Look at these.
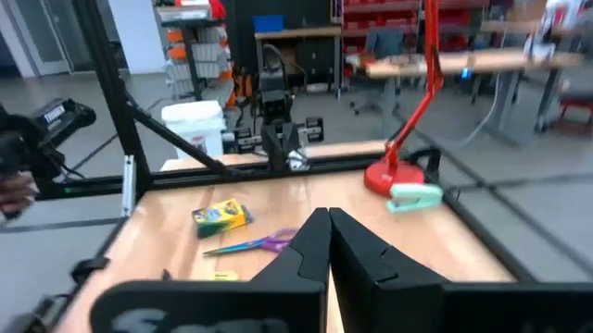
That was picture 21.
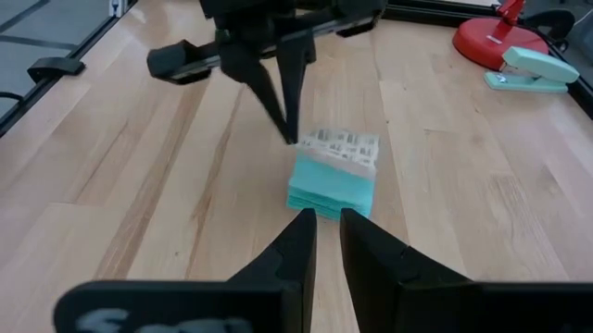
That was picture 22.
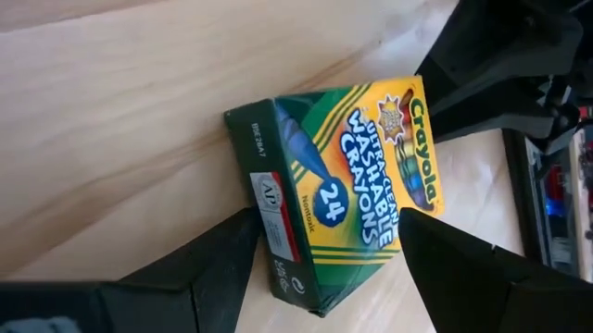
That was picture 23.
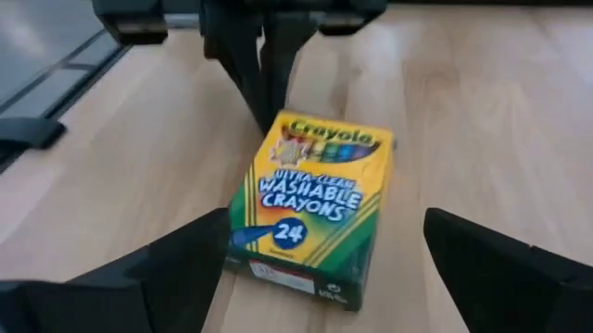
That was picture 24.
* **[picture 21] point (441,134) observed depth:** 3.0 m
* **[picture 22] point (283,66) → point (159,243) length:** 0.2 m
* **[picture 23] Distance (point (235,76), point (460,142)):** 0.2 m
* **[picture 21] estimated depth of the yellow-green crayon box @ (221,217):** 0.6 m
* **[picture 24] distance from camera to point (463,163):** 0.2 m
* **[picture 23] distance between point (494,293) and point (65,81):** 0.1 m
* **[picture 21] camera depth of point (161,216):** 0.7 m
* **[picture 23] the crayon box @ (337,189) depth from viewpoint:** 0.1 m
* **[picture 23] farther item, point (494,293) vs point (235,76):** Point (235,76)
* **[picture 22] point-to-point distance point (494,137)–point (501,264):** 0.2 m
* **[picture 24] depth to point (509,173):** 0.2 m
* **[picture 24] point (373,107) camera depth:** 0.2 m
